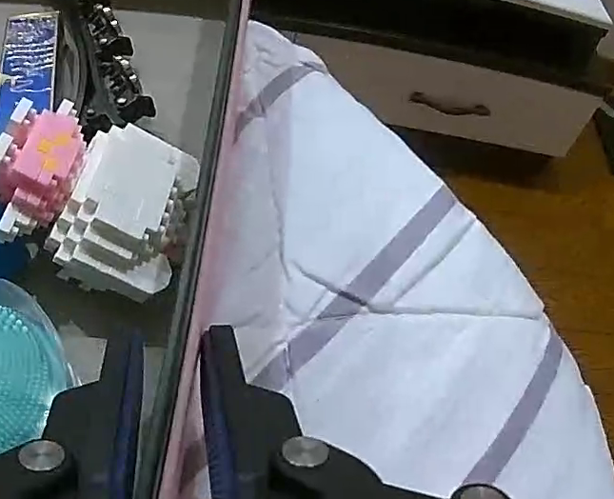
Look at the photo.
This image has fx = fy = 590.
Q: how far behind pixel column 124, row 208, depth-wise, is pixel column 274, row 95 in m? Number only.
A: 0.066
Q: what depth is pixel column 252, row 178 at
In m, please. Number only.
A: 0.174
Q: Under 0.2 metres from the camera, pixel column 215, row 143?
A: Yes.
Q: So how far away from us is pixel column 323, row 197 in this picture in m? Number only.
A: 0.174
